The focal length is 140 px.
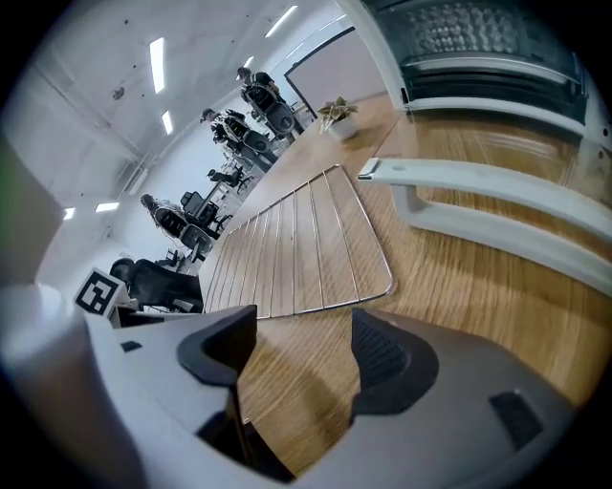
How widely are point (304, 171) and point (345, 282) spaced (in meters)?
0.240

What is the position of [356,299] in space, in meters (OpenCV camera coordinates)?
(0.041, 0.048, 0.106)

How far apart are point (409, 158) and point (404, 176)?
0.111 m

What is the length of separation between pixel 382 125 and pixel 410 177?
237 mm

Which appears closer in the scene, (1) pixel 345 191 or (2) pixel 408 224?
(2) pixel 408 224

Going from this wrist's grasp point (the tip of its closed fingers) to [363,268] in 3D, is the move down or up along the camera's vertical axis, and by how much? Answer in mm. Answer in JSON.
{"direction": "up", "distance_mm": 28}

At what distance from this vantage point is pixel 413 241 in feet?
0.330

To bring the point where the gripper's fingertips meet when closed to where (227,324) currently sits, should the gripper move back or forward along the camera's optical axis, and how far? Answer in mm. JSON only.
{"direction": "back", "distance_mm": 49}

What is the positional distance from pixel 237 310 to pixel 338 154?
27.6 centimetres

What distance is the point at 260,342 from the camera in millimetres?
134

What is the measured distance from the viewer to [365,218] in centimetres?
14.0

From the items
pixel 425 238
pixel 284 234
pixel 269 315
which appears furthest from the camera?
pixel 284 234

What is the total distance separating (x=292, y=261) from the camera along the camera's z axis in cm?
17.0

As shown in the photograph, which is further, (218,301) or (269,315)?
(218,301)

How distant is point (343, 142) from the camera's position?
25.2cm

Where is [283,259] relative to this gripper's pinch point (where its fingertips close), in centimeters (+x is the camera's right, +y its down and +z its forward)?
(-2.1, -2.8, 7.4)

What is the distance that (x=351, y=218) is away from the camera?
0.151 m

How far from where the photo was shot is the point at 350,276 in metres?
0.119

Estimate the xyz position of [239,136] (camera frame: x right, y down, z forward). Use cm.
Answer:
(-103.1, -162.4, 185.3)

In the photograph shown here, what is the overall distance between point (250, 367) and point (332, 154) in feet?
1.151

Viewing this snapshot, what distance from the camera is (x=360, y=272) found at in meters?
0.116

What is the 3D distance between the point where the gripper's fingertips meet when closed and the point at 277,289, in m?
0.060

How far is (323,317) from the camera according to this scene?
11.3 cm

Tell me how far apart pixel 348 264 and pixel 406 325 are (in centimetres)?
7.5

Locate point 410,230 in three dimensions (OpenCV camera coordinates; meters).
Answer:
(0.089, -0.007, 0.106)

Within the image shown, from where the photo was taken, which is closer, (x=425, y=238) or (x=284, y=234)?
(x=425, y=238)

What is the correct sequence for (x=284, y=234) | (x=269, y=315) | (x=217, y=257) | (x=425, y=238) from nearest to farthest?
(x=425, y=238) < (x=269, y=315) < (x=284, y=234) < (x=217, y=257)
